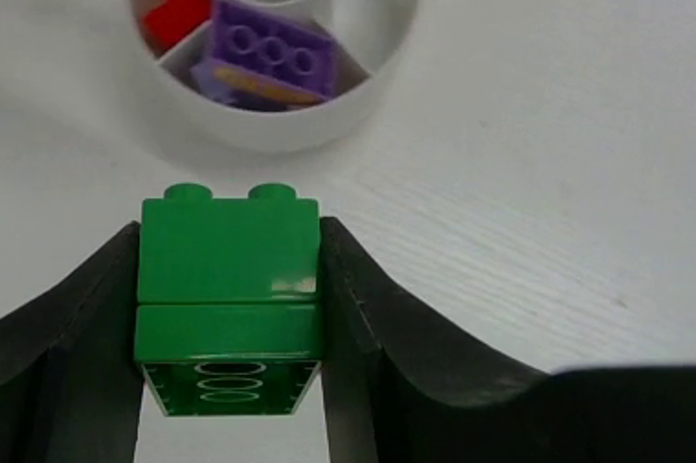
<question>Quick one: is the purple lego at 267,59 closer to the lens than the green lego at 230,311, or farther?</question>
<answer>farther</answer>
<question>So the gripper opens to 3 centimeters. Is the purple lego at 267,59 too wide for it?</question>
<answer>yes</answer>
